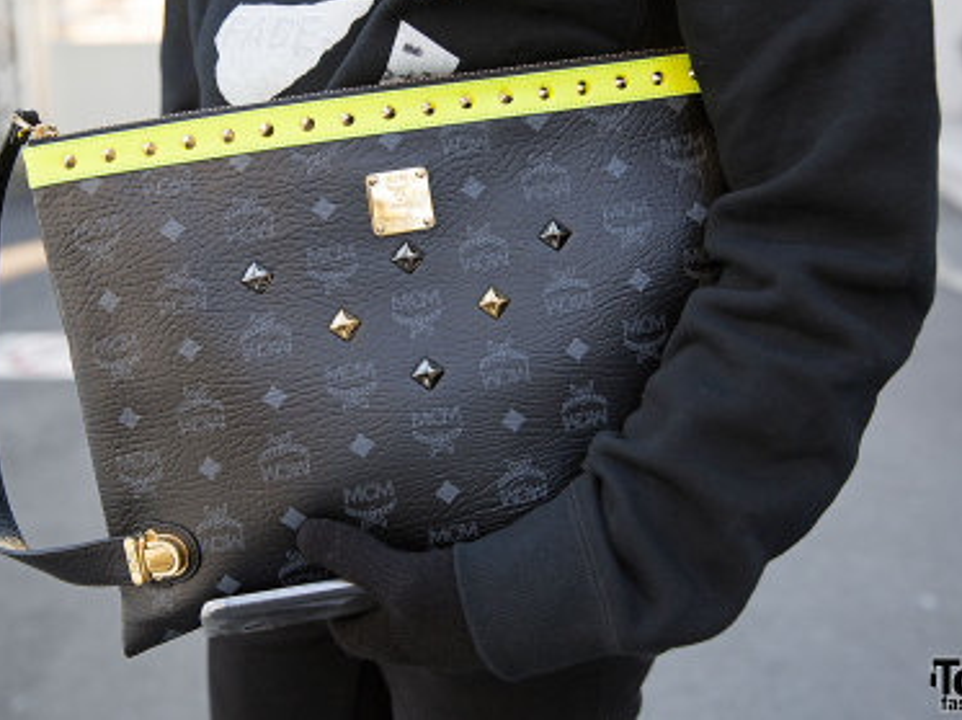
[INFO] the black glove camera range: 0.772m.
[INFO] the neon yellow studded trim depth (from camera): 0.806m.
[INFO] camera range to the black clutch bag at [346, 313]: 0.811m.
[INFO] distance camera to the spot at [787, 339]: 0.745m.
